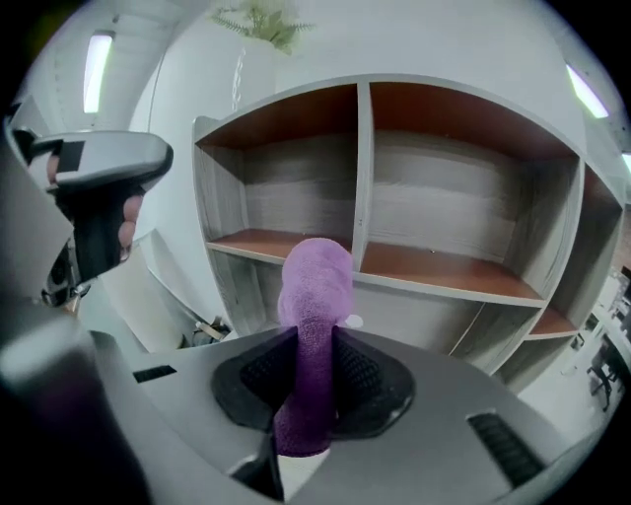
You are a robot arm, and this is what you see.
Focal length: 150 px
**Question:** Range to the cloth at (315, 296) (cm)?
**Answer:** about 10.9 cm

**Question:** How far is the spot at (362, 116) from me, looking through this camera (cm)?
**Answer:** about 11.1 cm

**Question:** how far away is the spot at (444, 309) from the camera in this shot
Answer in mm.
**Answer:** about 273 mm

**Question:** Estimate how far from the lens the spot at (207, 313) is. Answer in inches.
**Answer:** about 30.3 in

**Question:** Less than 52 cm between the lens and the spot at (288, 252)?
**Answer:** yes

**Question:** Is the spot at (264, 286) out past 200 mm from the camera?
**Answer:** yes

